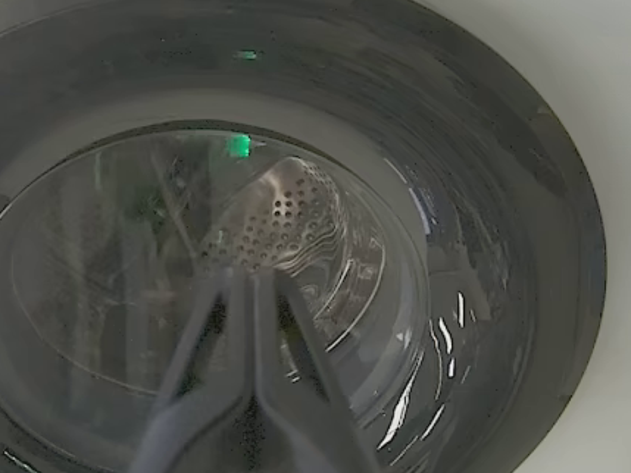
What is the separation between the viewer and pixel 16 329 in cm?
46.8

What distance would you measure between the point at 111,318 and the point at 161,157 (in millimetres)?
131

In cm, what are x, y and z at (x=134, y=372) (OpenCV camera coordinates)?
(-13.4, 10.1, 53.6)

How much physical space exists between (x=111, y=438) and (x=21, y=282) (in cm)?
14.0

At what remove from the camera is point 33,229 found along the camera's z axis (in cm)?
43.3

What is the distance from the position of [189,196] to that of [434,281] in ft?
0.538

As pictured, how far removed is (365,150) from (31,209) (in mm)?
198

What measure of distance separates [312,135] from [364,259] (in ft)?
0.426

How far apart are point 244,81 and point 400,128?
0.085 m

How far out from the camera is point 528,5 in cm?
38.5

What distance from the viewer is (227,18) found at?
0.325 metres

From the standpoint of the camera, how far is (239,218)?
494mm

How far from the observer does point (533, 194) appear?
40.1cm

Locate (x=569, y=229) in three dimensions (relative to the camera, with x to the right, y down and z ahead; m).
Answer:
(0.137, -0.004, 0.416)

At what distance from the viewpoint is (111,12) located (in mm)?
310

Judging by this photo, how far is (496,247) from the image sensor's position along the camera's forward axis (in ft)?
1.390

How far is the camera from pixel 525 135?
37.9 centimetres

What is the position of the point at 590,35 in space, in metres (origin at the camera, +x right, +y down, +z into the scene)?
(0.146, -0.108, 0.401)
